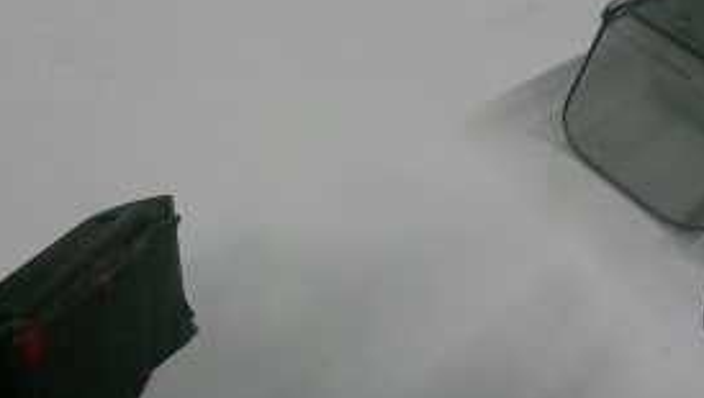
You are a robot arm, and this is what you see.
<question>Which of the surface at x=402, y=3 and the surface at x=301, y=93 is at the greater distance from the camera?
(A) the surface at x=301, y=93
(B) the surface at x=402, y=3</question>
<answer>B</answer>
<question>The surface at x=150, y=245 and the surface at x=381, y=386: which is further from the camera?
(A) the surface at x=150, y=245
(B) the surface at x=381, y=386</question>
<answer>B</answer>
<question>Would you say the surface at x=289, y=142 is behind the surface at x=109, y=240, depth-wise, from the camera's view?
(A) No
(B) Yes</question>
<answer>B</answer>
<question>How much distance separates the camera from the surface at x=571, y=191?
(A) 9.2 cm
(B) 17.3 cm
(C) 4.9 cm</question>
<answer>B</answer>
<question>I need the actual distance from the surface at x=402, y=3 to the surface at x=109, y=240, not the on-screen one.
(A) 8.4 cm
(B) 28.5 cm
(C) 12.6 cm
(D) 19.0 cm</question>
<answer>D</answer>
